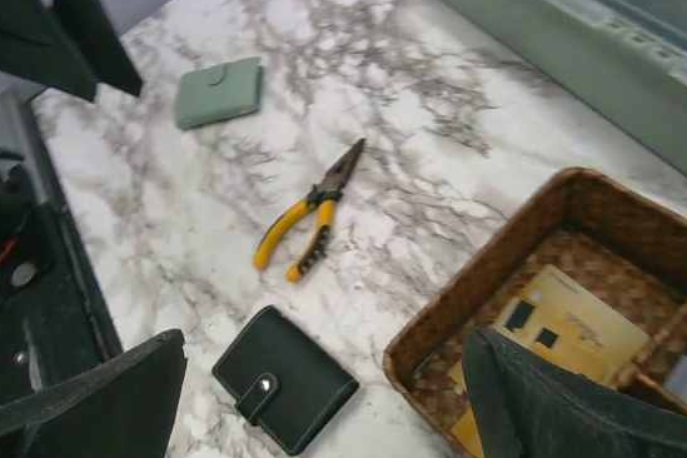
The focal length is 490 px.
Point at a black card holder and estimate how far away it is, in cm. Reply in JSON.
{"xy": [284, 381], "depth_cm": 38.0}
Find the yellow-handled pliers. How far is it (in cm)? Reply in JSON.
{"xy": [323, 198], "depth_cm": 45.6}
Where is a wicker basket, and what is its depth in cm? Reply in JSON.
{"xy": [662, 270], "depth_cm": 33.6}
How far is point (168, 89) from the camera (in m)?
0.62
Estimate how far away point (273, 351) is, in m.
0.39
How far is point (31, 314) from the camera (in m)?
0.52
